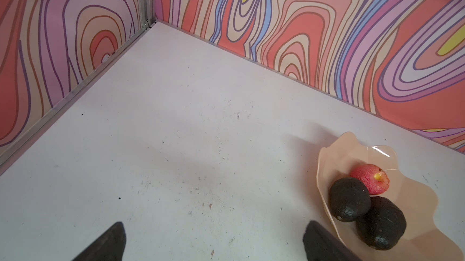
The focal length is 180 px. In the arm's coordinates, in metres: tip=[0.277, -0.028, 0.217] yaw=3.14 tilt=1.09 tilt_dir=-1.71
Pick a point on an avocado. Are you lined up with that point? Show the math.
Avocado: pixel (350, 200)
Going straight down, the gripper lands at: (175, 255)
Gap right in the picture ≈ 0.293 m
Gap up in the picture ≈ 0.073 m
Picture right, in the arm's axes = (cos(yaw), sin(yaw)) = (cos(3.14), sin(3.14)) = (-1.000, 0.002)
Picture up, in the arm's axes = (-sin(yaw), cos(yaw)) = (-0.002, -1.000)
Move = gap right · picture right + gap up · picture up = 0.293 · (-1.000, 0.002) + 0.073 · (-0.002, -1.000) = (-0.293, -0.072) m
New position = tip + move = (0.277, -0.028) + (-0.293, -0.072) = (-0.016, -0.100) m
Distance to move = √((-0.293)² + (-0.072)²) = 0.302 m
Lined up (within 0.02 m)? 0.302 ≥ 0.02, so no
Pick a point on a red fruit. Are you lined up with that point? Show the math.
Red fruit: pixel (368, 173)
Going straight down, the gripper lands at: (175, 255)
Gap right in the picture ≈ 0.361 m
Gap up in the picture ≈ 0.125 m
Picture right, in the arm's axes = (cos(yaw), sin(yaw)) = (cos(3.14), sin(3.14)) = (-1.000, 0.002)
Picture up, in the arm's axes = (-sin(yaw), cos(yaw)) = (-0.002, -1.000)
Move = gap right · picture right + gap up · picture up = 0.361 · (-1.000, 0.002) + 0.125 · (-0.002, -1.000) = (-0.361, -0.124) m
New position = tip + move = (0.277, -0.028) + (-0.361, -0.124) = (-0.084, -0.152) m
Distance to move = √((-0.361)² + (-0.124)²) = 0.382 m
Lined up (within 0.02 m)? 0.382 ≥ 0.02, so no
